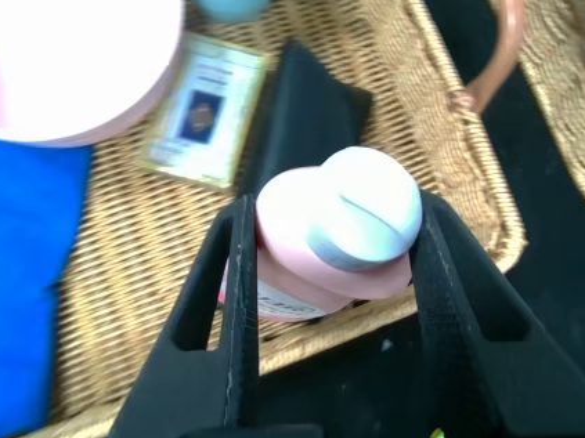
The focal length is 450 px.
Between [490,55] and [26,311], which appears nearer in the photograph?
[26,311]

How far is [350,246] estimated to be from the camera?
0.11m

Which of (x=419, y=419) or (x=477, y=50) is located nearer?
(x=419, y=419)

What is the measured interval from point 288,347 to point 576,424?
0.17m

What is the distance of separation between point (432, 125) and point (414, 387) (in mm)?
172

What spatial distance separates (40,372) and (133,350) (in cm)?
5.2

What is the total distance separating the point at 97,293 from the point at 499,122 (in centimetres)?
30.8

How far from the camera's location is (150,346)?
0.28 m

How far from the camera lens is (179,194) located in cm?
30.2

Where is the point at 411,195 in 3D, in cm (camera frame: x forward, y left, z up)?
(11.6, -3.1, 0.6)

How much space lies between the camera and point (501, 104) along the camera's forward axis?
0.34 m

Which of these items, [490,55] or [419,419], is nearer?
[419,419]

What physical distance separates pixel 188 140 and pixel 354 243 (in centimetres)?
20.4

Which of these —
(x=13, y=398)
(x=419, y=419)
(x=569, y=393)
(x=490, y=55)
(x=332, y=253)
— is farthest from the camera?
(x=490, y=55)

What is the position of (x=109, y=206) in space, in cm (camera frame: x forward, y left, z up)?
(29.8, 12.2, 0.8)

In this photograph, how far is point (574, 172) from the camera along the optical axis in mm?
323

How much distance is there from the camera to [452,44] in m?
0.34

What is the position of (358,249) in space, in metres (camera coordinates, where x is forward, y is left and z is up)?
(0.110, -0.016, -0.007)

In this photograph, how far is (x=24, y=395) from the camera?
0.823 feet

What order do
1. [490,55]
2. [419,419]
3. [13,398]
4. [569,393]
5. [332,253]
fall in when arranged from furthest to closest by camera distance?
1. [490,55]
2. [419,419]
3. [13,398]
4. [332,253]
5. [569,393]

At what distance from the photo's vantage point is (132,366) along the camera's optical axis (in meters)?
0.28

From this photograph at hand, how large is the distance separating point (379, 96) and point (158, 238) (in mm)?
184

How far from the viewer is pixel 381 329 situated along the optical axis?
29.9 centimetres
